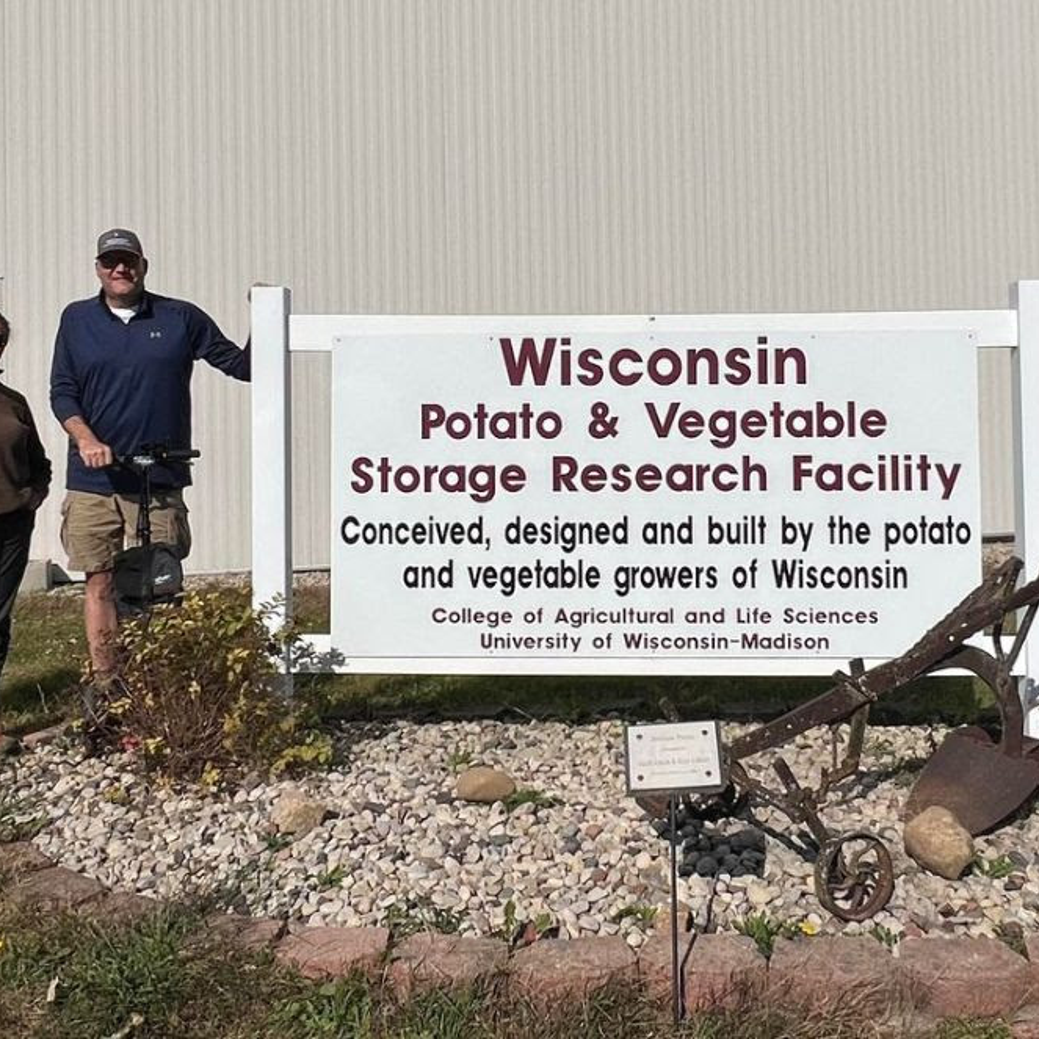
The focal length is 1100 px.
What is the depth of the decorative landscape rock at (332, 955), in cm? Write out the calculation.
Edges: (275, 949), (388, 951)
Real span ≈ 27.0 cm
Span in pixels = sqrt((388 - 275)^2 + (951 - 949)^2) = 113 px
Distance = focal length * real span / span in pixels = 1100 * 27.0 / 113 = 262.8 cm
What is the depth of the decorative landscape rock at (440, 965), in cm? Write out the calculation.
Edges: (389, 962), (508, 961)
Real span ≈ 27.9 cm
Span in pixels = sqrt((508 - 389)^2 + (962 - 961)^2) = 119 px
Distance = focal length * real span / span in pixels = 1100 * 27.9 / 119 = 257.9 cm
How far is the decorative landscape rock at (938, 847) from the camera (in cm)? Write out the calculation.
Edges: (912, 816), (966, 870)
Real span ≈ 21.0 cm
Span in pixels = sqrt((966 - 912)^2 + (870 - 816)^2) = 76 px
Distance = focal length * real span / span in pixels = 1100 * 21.0 / 76 = 303.9 cm
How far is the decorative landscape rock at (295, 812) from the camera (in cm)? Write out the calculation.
Edges: (270, 814), (327, 814)
Real span ≈ 17.5 cm
Span in pixels = 327 - 270 = 57 px
Distance = focal length * real span / span in pixels = 1100 * 17.5 / 57 = 337.7 cm
